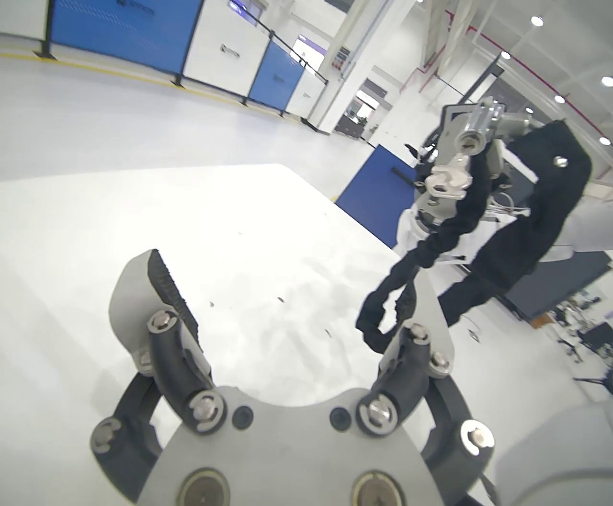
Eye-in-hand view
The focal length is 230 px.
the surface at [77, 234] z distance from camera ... 0.226 metres
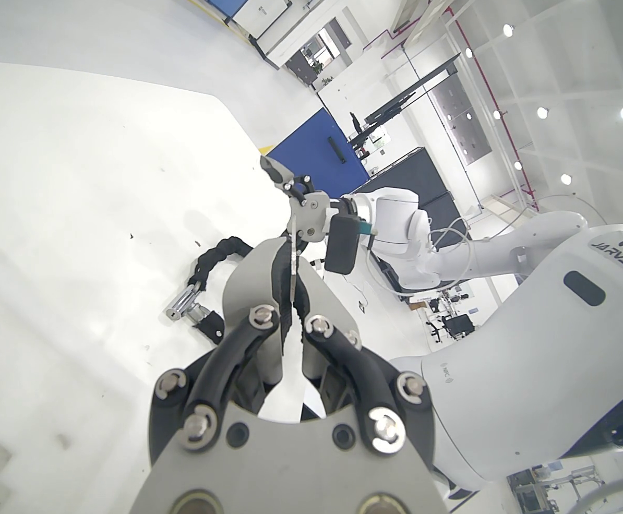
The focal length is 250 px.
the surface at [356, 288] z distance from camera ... 3.135 metres
